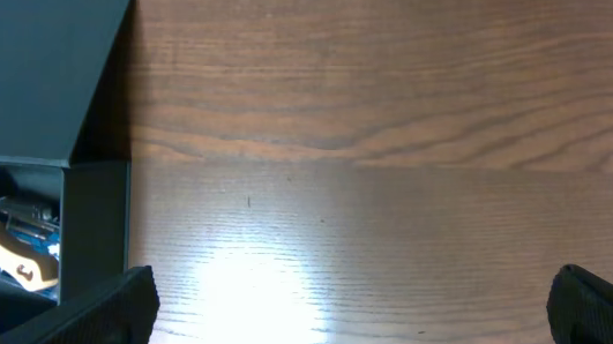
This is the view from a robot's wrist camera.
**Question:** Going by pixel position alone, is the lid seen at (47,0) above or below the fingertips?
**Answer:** above

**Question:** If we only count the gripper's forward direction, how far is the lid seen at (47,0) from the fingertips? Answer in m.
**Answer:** 0.297

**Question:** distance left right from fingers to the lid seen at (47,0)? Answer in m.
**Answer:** left: 0.264

